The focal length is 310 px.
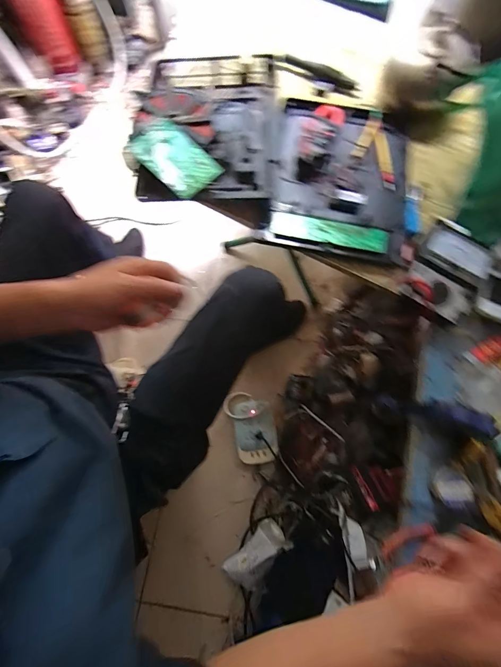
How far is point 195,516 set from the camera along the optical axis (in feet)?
2.912

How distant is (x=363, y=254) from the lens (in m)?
0.581

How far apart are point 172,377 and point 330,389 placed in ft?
1.745

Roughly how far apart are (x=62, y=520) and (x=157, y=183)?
52.6 centimetres

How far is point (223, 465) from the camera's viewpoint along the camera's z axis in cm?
92.6

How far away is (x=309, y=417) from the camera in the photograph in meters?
0.916

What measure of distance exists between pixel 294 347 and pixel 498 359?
56.4 cm

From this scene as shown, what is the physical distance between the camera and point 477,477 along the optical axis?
0.498 meters

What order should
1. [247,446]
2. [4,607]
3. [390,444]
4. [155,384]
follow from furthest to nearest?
[247,446] > [390,444] > [155,384] > [4,607]

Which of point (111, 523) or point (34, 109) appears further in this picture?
point (34, 109)

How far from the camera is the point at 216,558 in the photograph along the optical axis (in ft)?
2.851

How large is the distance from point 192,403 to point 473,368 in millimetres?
494

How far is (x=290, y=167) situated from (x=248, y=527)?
93.1 centimetres

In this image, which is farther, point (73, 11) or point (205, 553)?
point (73, 11)

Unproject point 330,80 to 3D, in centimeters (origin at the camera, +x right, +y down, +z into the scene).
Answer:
(18.4, -57.8, 70.5)

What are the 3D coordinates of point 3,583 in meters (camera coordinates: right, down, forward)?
(-0.167, 0.170, 0.209)

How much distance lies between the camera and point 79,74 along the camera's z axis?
1.216 meters

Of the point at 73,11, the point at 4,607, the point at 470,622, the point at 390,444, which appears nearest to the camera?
the point at 4,607

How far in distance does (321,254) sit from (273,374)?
0.504m

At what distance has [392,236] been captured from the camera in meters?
0.579

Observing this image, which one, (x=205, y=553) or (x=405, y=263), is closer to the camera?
(x=405, y=263)

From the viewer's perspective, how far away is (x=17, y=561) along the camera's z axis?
22.1 cm

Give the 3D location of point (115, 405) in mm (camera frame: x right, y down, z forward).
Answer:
(-227, 121, 518)
